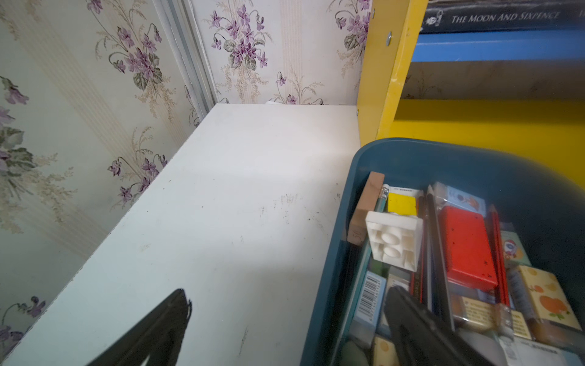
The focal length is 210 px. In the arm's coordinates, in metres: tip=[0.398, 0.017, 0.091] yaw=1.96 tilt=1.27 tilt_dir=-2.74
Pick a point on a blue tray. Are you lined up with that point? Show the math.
Blue tray: pixel (411, 148)
Going straight down, the gripper lands at: (295, 340)
Offset right in the picture ~ 0.122 m
Offset up in the picture ~ 0.134 m
Picture right, in the arm's axes = (cos(yaw), sin(yaw)) = (cos(1.96), sin(1.96)) = (-0.379, 0.925)
Picture up, in the arm's axes = (-sin(yaw), cos(yaw)) = (-0.925, -0.379)
Move = offset right * picture right + offset up * picture up = 0.122 * (-0.379, 0.925) + 0.134 * (-0.925, -0.379) = (-0.170, 0.062) m
Target = tip + move = (0.398, 0.017) + (-0.170, 0.062) = (0.228, 0.079) m
Length of the move = sqrt((-0.170)**2 + 0.062**2) = 0.181 m
Lined up (within 0.02 m)? 0.181 >= 0.02, so no
